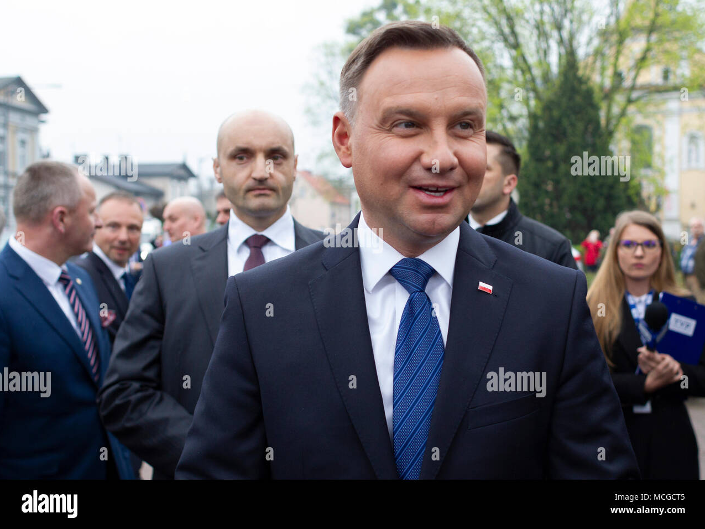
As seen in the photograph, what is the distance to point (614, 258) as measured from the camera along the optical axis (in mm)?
4334

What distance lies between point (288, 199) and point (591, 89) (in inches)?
762

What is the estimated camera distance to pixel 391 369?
1.76 m

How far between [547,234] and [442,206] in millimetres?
2504

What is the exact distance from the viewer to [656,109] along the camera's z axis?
2669cm

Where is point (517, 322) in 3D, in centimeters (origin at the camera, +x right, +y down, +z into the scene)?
(44, 15, 174)

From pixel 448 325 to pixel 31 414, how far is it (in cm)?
253

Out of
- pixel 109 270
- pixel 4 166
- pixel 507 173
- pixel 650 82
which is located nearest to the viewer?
pixel 507 173

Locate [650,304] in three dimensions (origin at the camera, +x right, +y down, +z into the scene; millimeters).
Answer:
(1710, 227, 3740)

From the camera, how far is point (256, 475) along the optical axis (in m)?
1.74

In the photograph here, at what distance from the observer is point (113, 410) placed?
290 cm

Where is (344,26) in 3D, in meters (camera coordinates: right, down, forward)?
(-0.35, -10.73, 29.42)

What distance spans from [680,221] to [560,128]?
30282mm

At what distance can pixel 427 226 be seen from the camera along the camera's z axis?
1.71 metres

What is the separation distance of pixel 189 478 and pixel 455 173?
1.06 m

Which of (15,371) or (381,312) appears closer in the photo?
(381,312)

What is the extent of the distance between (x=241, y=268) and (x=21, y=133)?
129 feet

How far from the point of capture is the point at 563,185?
19.4 m

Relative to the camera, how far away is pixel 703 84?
22578mm

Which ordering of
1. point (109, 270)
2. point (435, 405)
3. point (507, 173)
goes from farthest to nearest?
point (109, 270) > point (507, 173) > point (435, 405)

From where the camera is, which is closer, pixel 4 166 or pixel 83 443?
pixel 83 443

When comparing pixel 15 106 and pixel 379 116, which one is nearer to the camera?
pixel 379 116

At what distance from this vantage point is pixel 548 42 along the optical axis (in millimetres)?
22288
